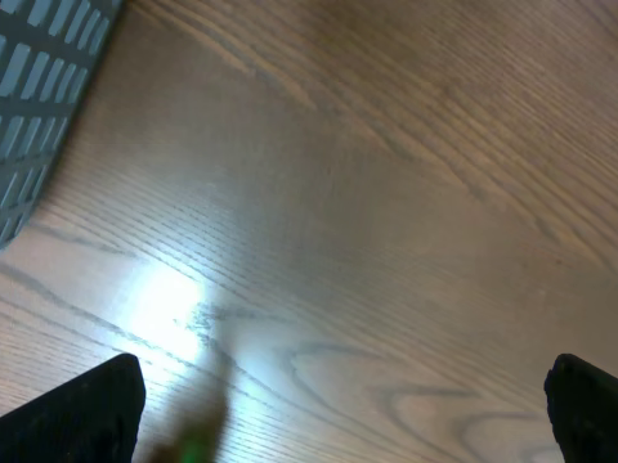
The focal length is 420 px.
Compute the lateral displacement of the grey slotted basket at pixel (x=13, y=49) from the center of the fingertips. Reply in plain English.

Lining my fingers up with the grey slotted basket at pixel (x=13, y=49) takes a sideways move of 0.151 meters left.

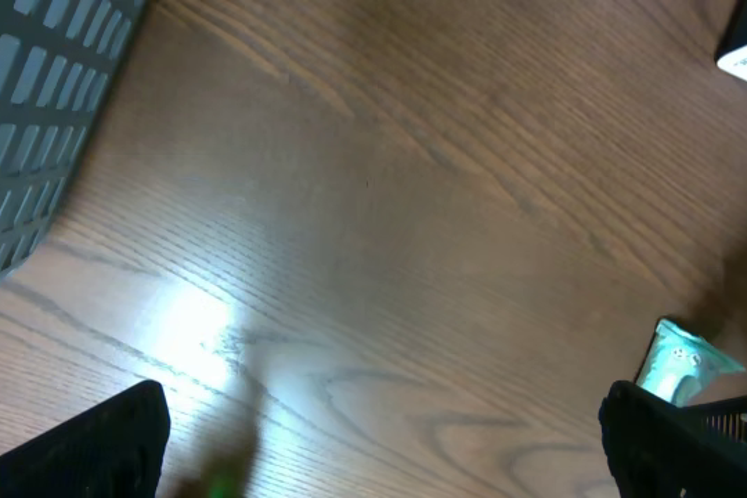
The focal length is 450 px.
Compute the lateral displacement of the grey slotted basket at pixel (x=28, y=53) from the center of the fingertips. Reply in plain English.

Lining my fingers up with the grey slotted basket at pixel (x=28, y=53) takes a sideways move of 0.151 meters left.

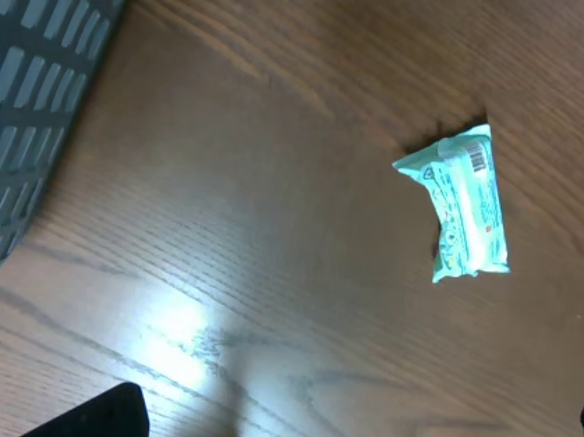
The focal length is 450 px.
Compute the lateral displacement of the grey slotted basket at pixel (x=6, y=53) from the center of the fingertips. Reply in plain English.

Lining my fingers up with the grey slotted basket at pixel (x=6, y=53) takes a sideways move of 0.151 meters left.

